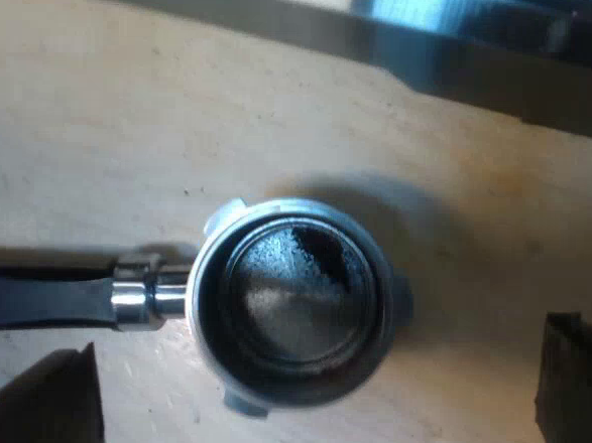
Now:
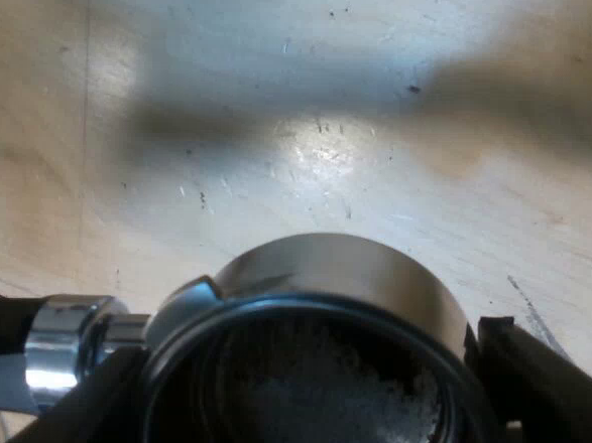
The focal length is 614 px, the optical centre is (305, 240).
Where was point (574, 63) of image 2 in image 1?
[439, 257]
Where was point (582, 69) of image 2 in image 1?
[448, 263]
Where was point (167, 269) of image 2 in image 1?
out of view
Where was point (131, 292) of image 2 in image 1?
out of view
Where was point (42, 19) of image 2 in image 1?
out of view
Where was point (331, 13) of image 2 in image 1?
[184, 191]
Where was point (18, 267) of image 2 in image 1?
out of view
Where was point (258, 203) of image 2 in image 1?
hidden
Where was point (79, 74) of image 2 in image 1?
out of view
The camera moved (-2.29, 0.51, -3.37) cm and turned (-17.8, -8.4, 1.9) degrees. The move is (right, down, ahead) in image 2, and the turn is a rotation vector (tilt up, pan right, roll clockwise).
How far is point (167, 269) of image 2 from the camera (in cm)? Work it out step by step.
In image 1: out of view, so can't triangulate
Depth ≈ 30.6 cm
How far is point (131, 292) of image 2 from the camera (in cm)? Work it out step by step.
In image 1: out of view, so can't triangulate
Depth ≈ 31.8 cm
